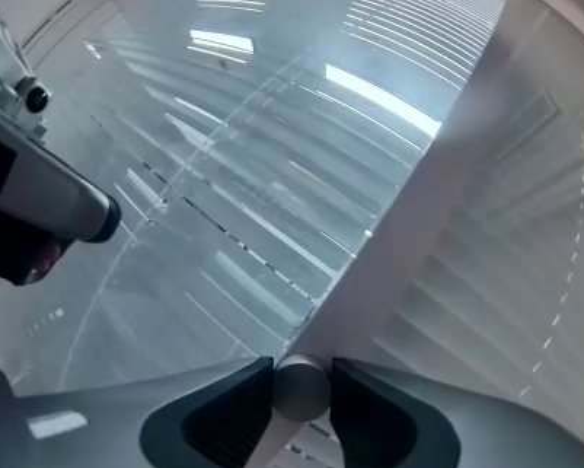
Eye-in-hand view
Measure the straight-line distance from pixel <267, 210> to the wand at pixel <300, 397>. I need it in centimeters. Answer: About 12.3 centimeters
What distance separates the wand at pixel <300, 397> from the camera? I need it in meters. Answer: About 0.096 meters
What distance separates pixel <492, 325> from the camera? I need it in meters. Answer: About 0.107 meters
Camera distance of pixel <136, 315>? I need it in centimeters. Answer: About 15.3 centimeters
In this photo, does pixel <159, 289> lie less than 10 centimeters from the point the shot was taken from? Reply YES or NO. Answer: NO
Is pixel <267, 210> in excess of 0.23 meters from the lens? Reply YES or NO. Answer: NO
